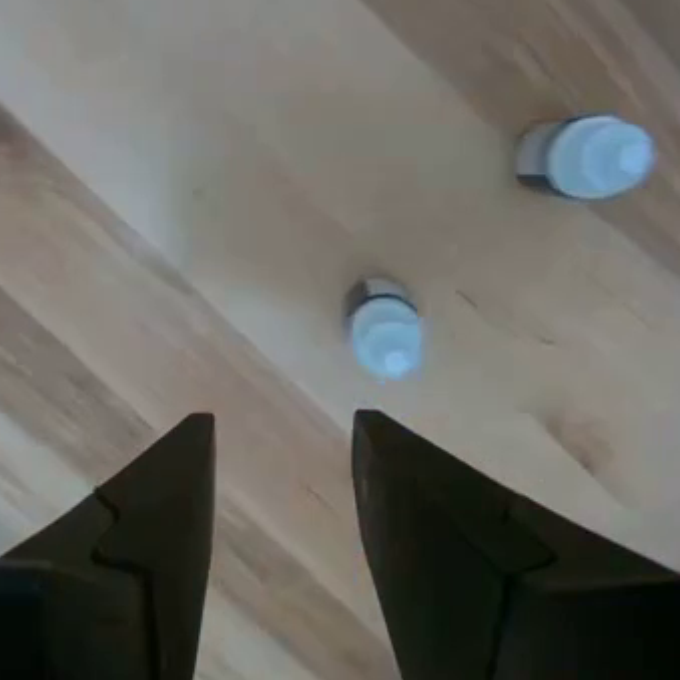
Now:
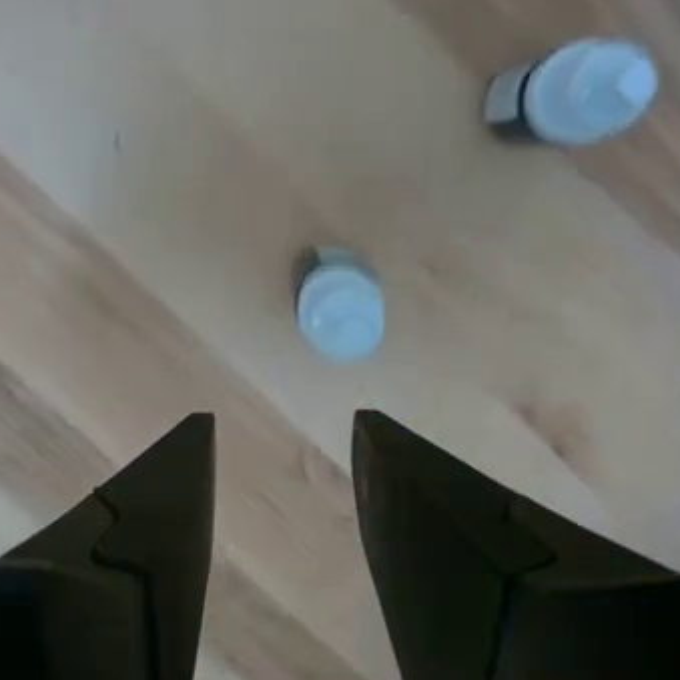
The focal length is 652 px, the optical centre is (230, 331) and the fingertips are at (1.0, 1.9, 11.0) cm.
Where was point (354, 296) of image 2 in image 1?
[399, 322]
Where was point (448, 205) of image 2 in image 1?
[481, 245]
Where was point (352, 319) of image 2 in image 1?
[397, 343]
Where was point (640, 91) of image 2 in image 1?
[639, 165]
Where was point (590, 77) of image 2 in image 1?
[598, 150]
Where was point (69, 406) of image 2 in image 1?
[153, 415]
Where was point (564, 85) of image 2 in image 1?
[577, 154]
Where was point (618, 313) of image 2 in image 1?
[638, 342]
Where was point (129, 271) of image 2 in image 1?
[205, 298]
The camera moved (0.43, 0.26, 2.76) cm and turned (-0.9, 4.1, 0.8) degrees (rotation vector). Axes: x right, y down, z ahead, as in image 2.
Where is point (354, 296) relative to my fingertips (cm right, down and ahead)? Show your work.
Match in image 1: (399, 322)
Lens distortion: small, but the parallax is too slight for a reliable depth
Estimated depth: about 12.4 cm
Right of the camera = (x - centre x) * depth / focal length = (354 - 230) * 12.4 / 652 = 2.4 cm
Down from the camera = (y - centre y) * depth / focal length = (296 - 331) * 12.4 / 652 = -0.7 cm
Offset = (right, down, depth) - fingertips = (2.4, -0.7, 12.4) - (1.0, 1.9, 11.0) = (1.4, -2.6, 1.4) cm
Between the fingers? no
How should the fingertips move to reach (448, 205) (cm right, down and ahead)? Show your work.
Match in image 1: (481, 245)
Lens distortion: small
Corrected for the turn = (481, 245) rotated by (0.9, -4.1, -0.8) degrees = (428, 234)
Disparity in y = 234 - 205 = 29 px
Pixels from centre = 234 - 331 = -97 px
Depth = (focal length * move down - pixels from centre * move ahead) / disparity = (652 * 0.26 - (-97) * 2.76) / 29 = (169.52 - (-267.72)) / 29 = 437.24 / 29 = 15.1 cm
Right of the camera = (x - centre x) * depth / focal length = (448 - 230) * 15.1 / 652 = 5.0 cm
Down from the camera = (y - centre y) * depth / focal length = (205 - 331) * 15.1 / 652 = -2.9 cm
Offset = (right, down, depth) - fingertips = (5.0, -2.9, 15.1) - (1.0, 1.9, 11.0) = (4.0, -4.8, 4.1) cm
Between the fingers? no
